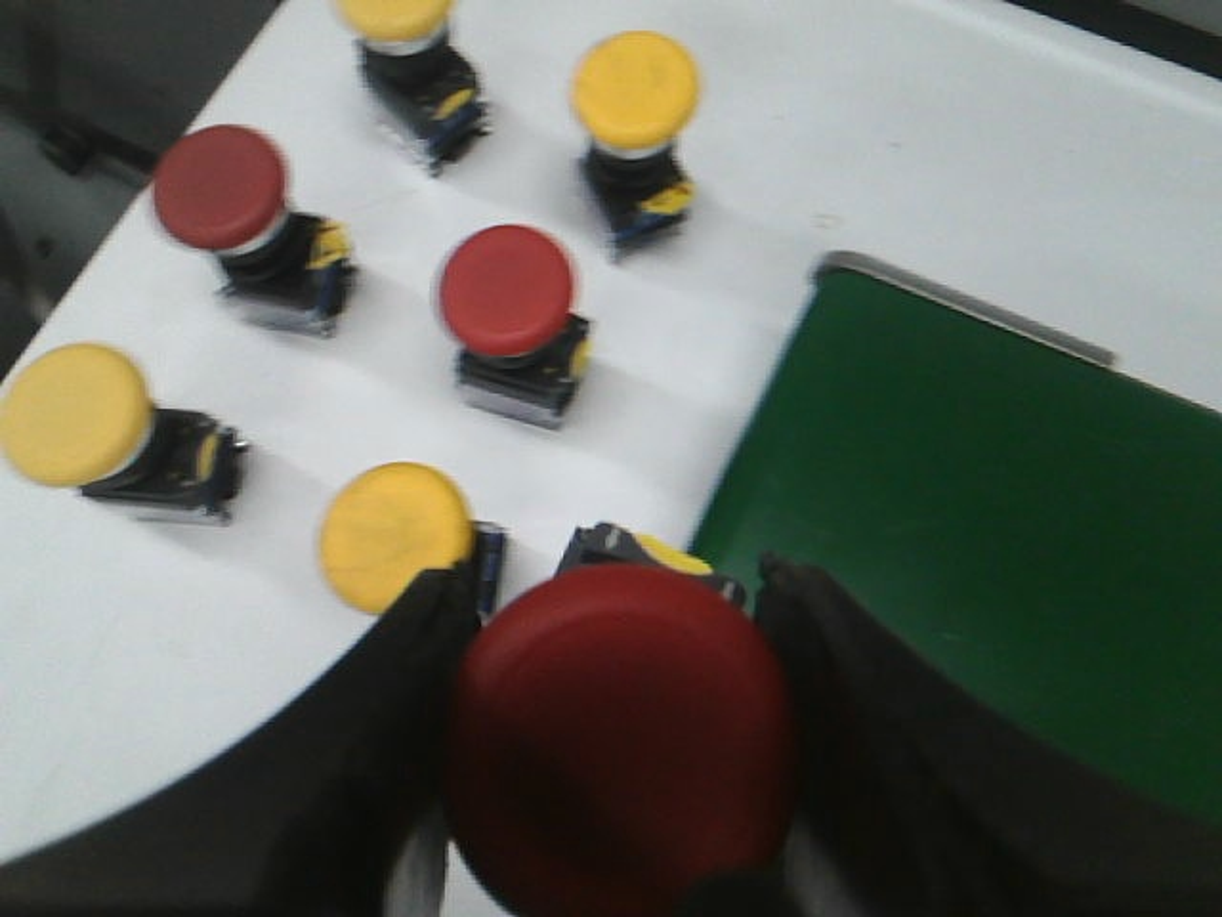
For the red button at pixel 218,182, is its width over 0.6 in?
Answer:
Yes.
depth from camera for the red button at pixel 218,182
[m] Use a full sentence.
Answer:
Seen from the camera, the red button at pixel 218,182 lies at a depth of 0.262 m.
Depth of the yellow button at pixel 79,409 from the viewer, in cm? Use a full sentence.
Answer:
The yellow button at pixel 79,409 sits 24.2 cm from the camera.
